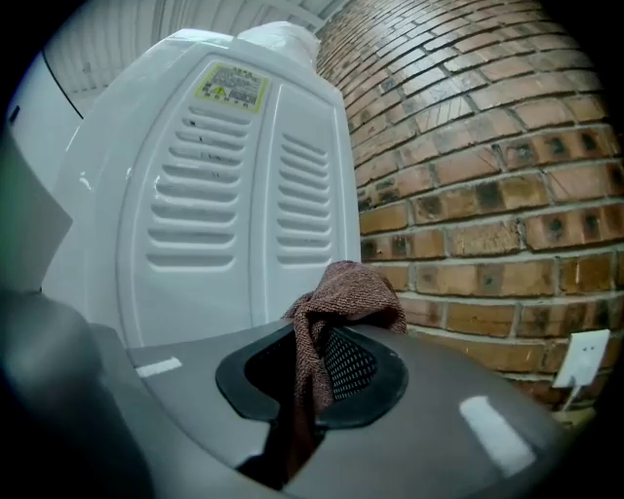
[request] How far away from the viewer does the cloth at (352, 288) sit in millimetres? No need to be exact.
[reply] 93
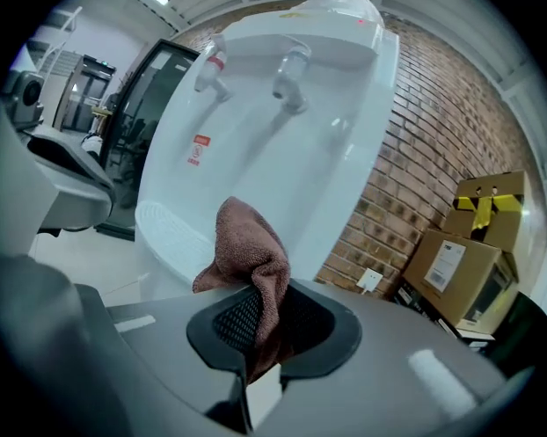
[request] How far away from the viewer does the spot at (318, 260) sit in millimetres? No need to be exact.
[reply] 103
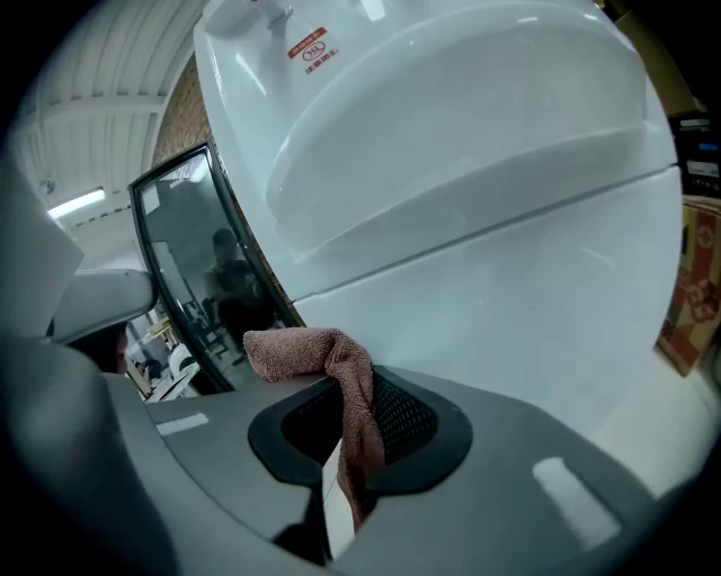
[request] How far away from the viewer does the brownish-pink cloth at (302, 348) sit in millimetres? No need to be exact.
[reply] 90
